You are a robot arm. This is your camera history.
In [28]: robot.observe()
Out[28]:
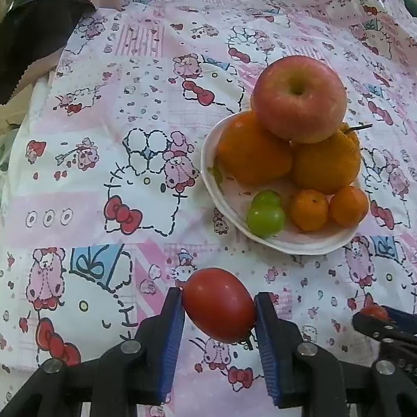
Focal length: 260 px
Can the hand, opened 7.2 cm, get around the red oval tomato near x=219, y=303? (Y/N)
Y
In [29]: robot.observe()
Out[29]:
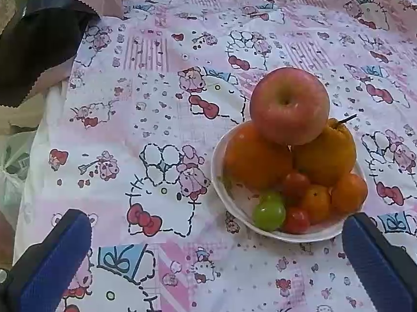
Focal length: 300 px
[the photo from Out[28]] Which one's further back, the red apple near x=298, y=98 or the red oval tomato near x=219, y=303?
the red apple
